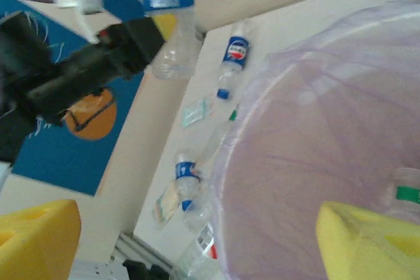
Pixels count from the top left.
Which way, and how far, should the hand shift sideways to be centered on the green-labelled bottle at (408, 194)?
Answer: About 27.4 centimeters right.
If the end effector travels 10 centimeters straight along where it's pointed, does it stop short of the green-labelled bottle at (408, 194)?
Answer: Yep
